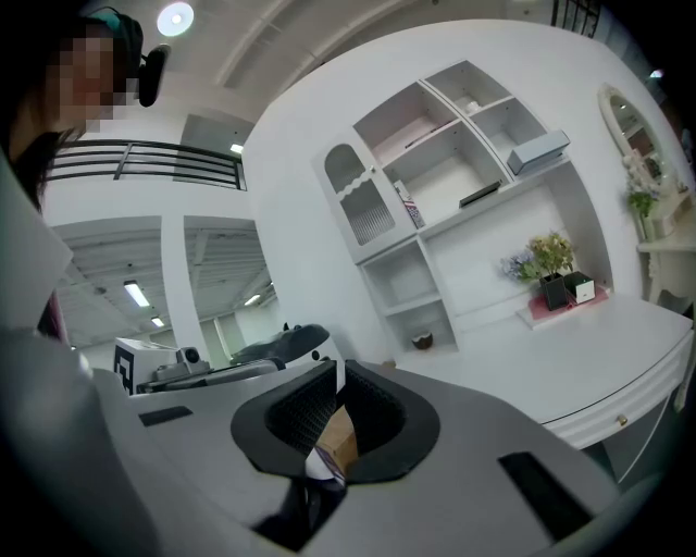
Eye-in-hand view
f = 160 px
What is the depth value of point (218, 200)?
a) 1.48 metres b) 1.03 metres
a
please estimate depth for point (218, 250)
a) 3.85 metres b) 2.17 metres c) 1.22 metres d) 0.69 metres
b
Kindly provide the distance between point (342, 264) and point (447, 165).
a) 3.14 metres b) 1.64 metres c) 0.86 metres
c
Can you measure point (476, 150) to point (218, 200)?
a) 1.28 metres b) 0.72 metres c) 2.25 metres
c
